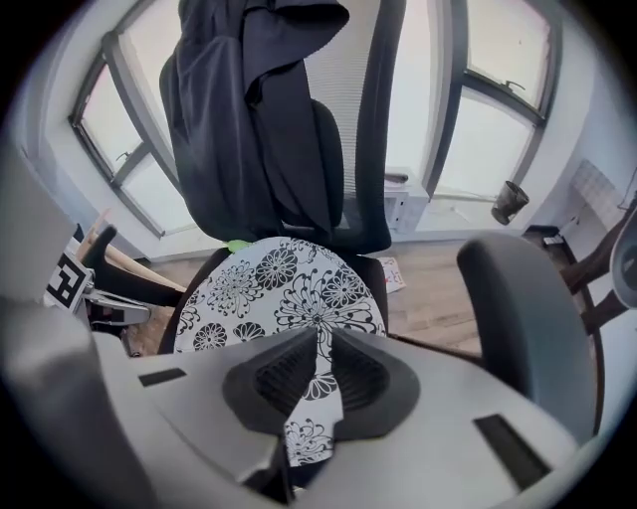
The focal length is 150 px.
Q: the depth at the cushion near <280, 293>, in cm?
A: I'd estimate 25.9 cm.
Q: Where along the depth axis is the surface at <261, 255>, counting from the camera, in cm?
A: The depth is 29.6 cm.
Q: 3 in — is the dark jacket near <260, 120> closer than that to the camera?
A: No.
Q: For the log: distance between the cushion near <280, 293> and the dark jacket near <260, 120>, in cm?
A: About 27.6 cm.
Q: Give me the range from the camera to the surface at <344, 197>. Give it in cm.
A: 21.8 cm.
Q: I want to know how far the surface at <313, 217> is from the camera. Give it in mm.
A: That's 224 mm.
